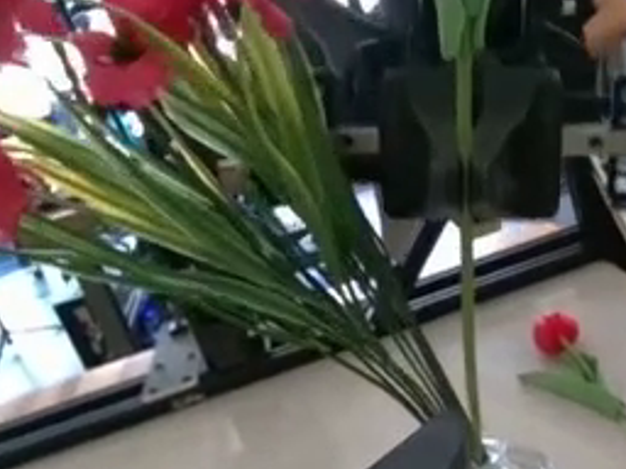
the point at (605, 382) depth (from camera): 0.526 metres
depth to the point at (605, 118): 0.318 metres
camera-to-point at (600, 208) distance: 0.707 metres
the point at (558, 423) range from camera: 0.503 metres
